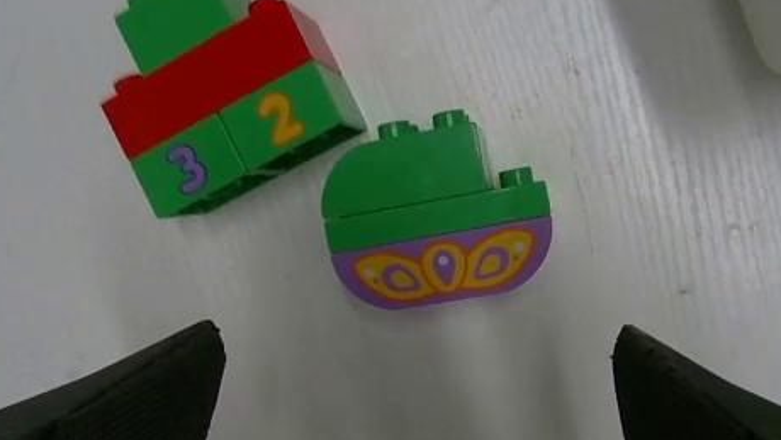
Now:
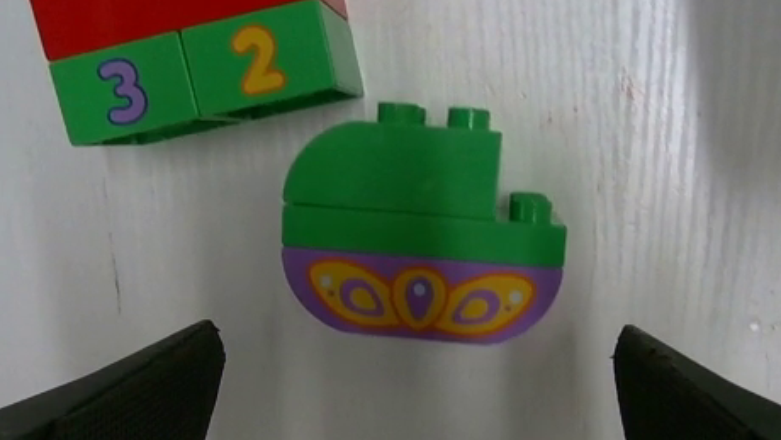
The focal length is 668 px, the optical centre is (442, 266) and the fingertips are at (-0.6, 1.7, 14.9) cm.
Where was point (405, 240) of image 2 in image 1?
[423, 224]
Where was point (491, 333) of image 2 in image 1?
[508, 281]
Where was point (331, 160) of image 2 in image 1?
[352, 177]
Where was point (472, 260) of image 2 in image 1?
[478, 227]
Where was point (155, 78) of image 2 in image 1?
[208, 152]
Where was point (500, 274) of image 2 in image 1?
[502, 231]
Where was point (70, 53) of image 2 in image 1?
[144, 150]
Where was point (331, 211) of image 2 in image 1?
[361, 217]
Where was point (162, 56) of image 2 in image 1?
[210, 135]
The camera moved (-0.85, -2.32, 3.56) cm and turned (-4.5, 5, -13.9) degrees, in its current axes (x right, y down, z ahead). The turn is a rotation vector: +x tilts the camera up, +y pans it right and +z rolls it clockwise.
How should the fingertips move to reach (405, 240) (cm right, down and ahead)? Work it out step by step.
Same point in image 1: (423, 224)
Lens distortion: small
With the camera's turn undone = (423, 224) rotated by (4.5, -5, 13.9) degrees = (382, 161)
Shift in y = 161 - 240 = -79 px
Pixels from centre = 161 - 266 = -105 px
Depth = (focal length · move down - pixels from centre · move ahead) / shift = (668 · (-2.32) - (-105) · 3.56) / (-79) = (-1549.76 - (-373.8)) / (-79) = -1175.96 / (-79) = 14.9 cm
Right of the camera = (x - centre x) · depth / focal length = (405 - 442) · 14.9 / 668 = -0.8 cm
Down from the camera = (y - centre y) · depth / focal length = (240 - 266) · 14.9 / 668 = -0.6 cm
From the fingertips = (right, down, depth) - fingertips = (-0.8, -0.6, 14.9) - (-0.6, 1.7, 14.9) = (-0.2, -2.3, 0.0) cm
Is that point where the fingertips would close? no
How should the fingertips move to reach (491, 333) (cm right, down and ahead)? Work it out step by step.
Same point in image 1: (508, 281)
Lens distortion: small
With the camera's turn undone = (508, 281) rotated by (4.5, -5, 13.9) degrees = (451, 237)
Shift in y = 237 - 333 = -96 px
Pixels from centre = 237 - 266 = -29 px
Depth = (focal length · move down - pixels from centre · move ahead) / shift = (668 · (-2.32) - (-29) · 3.56) / (-96) = (-1549.76 - (-103.24)) / (-96) = -1446.52 / (-96) = 15.1 cm
Right of the camera = (x - centre x) · depth / focal length = (491 - 442) · 15.1 / 668 = 1.1 cm
Down from the camera = (y - centre y) · depth / focal length = (333 - 266) · 15.1 / 668 = 1.5 cm
From the fingertips = (right, down, depth) - fingertips = (1.1, 1.5, 15.1) - (-0.6, 1.7, 14.9) = (1.7, -0.2, 0.2) cm
Is that point where the fingertips would close? yes
